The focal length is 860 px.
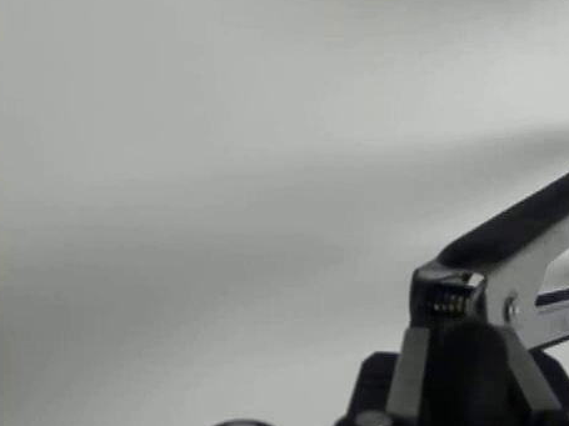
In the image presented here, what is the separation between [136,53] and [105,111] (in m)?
0.031

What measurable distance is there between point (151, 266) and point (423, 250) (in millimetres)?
133

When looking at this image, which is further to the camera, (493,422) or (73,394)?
(73,394)

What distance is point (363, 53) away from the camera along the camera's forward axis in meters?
0.406

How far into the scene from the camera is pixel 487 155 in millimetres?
415

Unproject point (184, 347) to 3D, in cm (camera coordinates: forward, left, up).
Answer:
(42.2, 5.0, -6.8)

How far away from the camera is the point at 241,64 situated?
1.325 ft

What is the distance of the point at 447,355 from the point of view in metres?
0.157

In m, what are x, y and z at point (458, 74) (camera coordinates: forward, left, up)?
(0.410, -0.082, 0.065)

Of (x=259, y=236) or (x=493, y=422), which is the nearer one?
(x=493, y=422)

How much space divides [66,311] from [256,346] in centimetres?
9.5

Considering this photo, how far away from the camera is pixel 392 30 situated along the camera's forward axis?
1.330 ft

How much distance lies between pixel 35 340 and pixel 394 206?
0.188 meters

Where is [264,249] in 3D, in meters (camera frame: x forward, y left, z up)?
(0.417, 0.009, -0.018)

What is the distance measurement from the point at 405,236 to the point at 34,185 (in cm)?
17.9

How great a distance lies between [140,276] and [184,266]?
0.022 meters

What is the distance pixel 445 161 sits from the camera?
1.361 ft

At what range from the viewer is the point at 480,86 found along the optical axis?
411mm

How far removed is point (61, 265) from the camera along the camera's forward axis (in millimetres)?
413

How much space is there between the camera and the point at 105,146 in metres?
0.406
